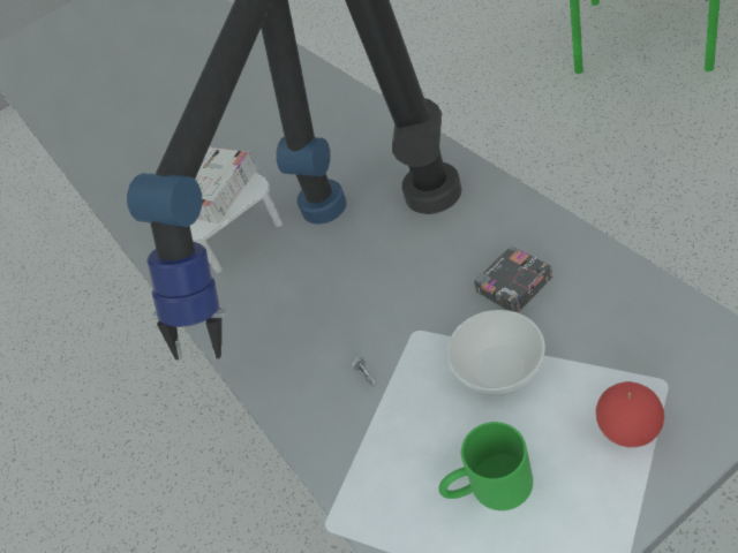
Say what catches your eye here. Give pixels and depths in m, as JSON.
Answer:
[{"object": "mug", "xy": [492, 460], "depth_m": 0.944}, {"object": "box", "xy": [513, 279], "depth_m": 1.087}, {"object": "bowl", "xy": [496, 351], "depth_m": 1.042}]

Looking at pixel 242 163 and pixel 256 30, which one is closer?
pixel 256 30

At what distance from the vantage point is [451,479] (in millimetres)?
875

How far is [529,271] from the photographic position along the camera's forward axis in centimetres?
108.9

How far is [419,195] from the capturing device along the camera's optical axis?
1229 millimetres

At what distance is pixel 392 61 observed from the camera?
1.06 m

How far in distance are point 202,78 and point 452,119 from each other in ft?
5.29

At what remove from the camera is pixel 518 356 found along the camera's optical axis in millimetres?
1029

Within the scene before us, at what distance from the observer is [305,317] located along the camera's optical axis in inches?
46.11

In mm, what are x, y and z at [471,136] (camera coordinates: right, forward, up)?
(313, 2430, 430)

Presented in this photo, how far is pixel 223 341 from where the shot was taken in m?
1.18

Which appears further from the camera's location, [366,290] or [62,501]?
[62,501]

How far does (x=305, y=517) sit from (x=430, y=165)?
0.92 metres

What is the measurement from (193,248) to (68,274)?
1.68 metres

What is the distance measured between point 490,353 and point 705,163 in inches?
53.94

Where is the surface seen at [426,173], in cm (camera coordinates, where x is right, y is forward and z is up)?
(8.7, 120.2, 15.7)

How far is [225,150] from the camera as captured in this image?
4.194ft

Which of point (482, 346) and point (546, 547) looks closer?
point (546, 547)
